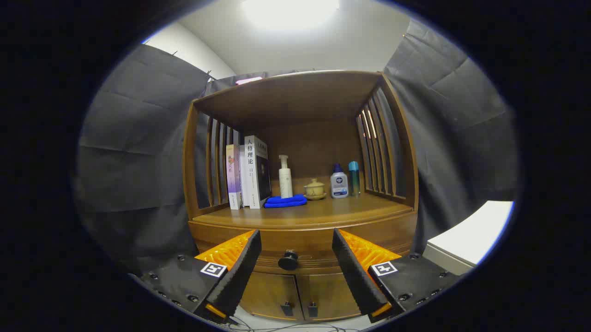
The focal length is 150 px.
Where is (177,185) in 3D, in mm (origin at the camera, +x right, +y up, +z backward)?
(-741, -91, -703)

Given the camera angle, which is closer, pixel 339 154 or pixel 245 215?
pixel 245 215

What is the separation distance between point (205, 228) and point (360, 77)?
22.79 inches

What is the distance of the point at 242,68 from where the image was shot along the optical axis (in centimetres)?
156.0

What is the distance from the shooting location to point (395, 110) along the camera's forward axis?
10.75 inches

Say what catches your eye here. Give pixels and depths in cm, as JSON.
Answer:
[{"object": "countertop", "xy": [322, 212], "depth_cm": 35.8}, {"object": "small lidded cup", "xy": [315, 189], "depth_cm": 51.0}, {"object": "drawer", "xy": [300, 245], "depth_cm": 24.8}, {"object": "slim teal bottle", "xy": [354, 178], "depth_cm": 51.0}, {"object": "folded blue cloth", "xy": [286, 201], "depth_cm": 44.8}, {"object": "white pump bottle", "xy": [285, 177], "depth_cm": 51.3}]

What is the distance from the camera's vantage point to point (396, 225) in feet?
0.760

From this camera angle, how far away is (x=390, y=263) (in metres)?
0.063

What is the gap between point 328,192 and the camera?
1.900 feet

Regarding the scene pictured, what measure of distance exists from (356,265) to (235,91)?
1.531ft

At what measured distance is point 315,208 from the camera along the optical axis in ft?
1.306

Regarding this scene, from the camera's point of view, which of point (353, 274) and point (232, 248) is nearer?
point (353, 274)

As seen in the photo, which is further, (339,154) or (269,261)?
(339,154)

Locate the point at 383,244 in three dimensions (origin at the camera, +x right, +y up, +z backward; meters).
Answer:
(0.169, -0.165, -0.234)

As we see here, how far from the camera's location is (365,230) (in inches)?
9.35

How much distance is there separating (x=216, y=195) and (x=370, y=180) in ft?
1.821

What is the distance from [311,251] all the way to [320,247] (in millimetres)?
19

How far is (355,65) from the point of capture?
144.2 centimetres
